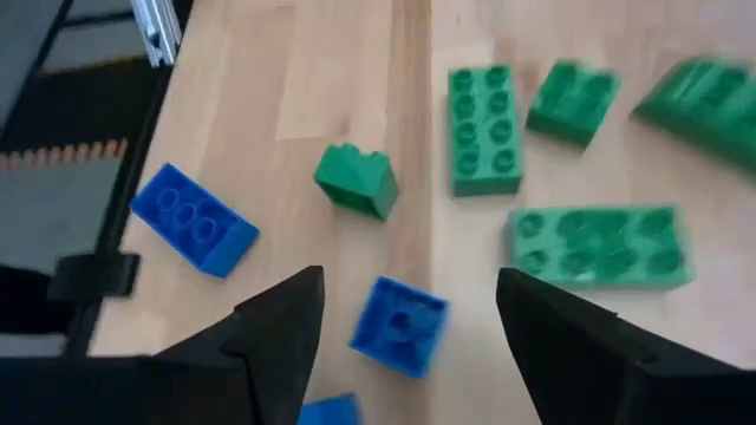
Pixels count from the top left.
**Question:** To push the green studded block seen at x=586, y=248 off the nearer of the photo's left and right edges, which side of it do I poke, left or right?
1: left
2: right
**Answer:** 1

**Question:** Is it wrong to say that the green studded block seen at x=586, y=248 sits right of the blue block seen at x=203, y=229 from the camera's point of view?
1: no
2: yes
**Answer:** 1

